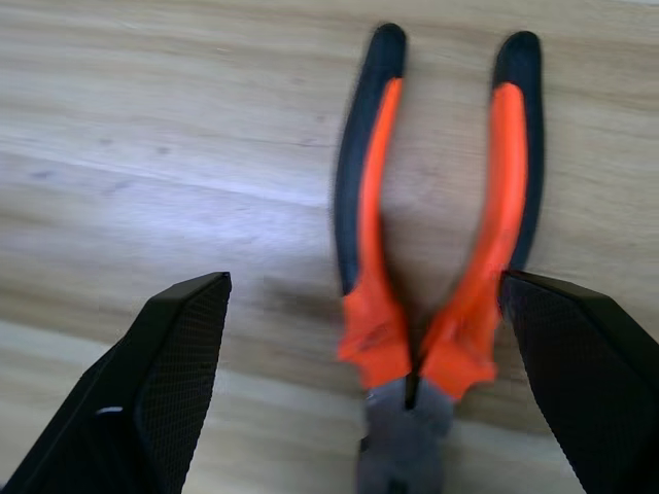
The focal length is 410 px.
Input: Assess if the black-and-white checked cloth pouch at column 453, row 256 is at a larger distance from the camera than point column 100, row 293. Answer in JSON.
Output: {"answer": null}
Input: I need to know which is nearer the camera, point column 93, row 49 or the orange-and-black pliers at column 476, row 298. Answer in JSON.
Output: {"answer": "orange-and-black pliers at column 476, row 298"}
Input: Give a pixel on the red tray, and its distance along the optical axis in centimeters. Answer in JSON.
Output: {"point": null, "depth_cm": null}
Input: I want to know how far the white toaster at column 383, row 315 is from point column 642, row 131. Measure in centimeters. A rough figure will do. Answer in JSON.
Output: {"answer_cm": null}
